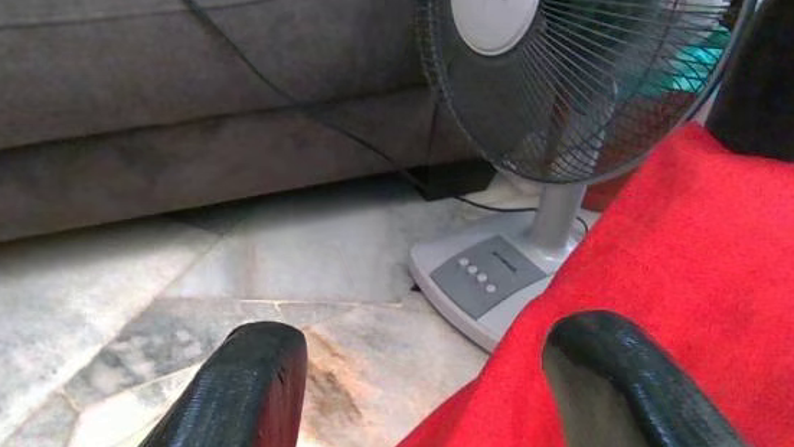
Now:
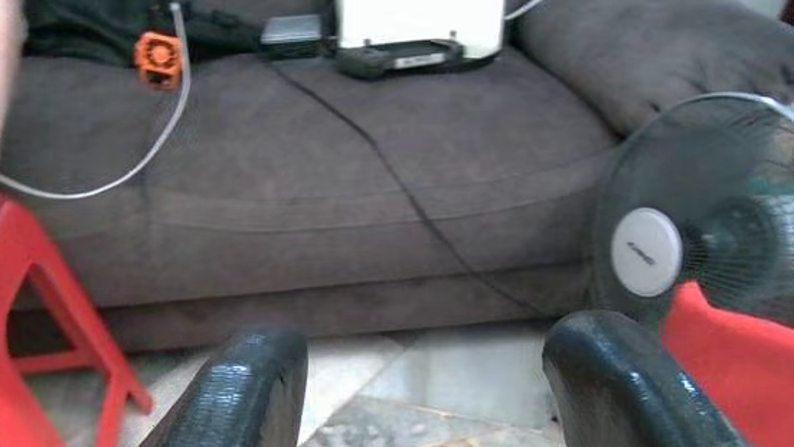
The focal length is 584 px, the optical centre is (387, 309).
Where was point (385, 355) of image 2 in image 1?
[194, 247]
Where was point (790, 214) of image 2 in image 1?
out of view
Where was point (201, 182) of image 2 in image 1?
out of view
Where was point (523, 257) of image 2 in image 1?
[344, 71]
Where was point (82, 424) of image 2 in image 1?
out of view
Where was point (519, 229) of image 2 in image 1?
[331, 26]
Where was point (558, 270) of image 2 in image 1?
[393, 97]
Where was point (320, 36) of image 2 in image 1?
out of view
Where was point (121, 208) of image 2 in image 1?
out of view
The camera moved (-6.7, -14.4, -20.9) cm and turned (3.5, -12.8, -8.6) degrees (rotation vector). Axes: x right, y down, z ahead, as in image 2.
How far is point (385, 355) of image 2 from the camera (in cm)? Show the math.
In image 1: (194, 247)
Lens distortion: small
With the camera's turn undone = (194, 247) rotated by (-3.5, 12.8, 8.6) degrees = (339, 268)
Parallax in y = 268 - 355 = -87 px
Pixels from centre = 268 - 309 = -41 px
Depth = (focal length · move down - pixels from centre · move ahead) / parallax = (584 · (-14.4) - (-41) · (-20.9)) / (-87) = (-8409.6 - 856.9) / (-87) = -9266.5 / (-87) = 106.5 cm
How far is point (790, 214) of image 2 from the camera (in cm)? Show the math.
In image 1: out of view, so can't triangulate
Depth by eye ≈ 56.2 cm
